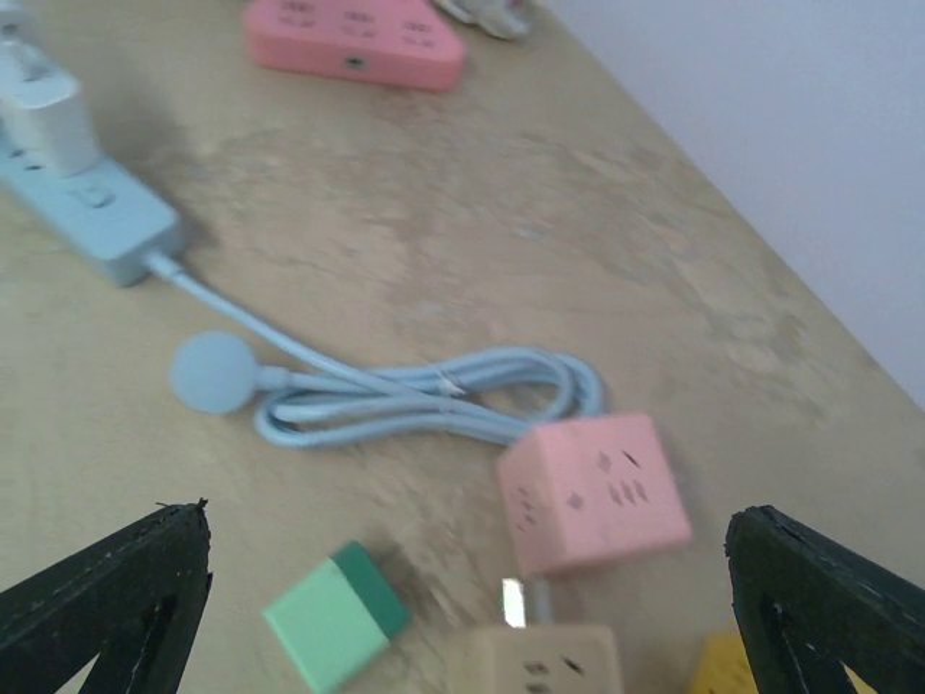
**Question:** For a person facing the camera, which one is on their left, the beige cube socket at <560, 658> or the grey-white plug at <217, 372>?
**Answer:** the beige cube socket

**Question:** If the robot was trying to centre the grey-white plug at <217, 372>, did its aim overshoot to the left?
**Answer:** no

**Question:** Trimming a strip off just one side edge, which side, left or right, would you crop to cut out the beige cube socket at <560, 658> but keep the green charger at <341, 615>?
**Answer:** right

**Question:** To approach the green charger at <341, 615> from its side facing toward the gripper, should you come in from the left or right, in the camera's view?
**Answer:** right

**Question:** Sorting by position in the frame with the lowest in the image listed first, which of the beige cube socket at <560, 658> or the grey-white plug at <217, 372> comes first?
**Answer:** the beige cube socket

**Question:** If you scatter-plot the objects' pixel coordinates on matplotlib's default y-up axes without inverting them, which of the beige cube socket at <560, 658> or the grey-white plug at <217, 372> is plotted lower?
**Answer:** the grey-white plug

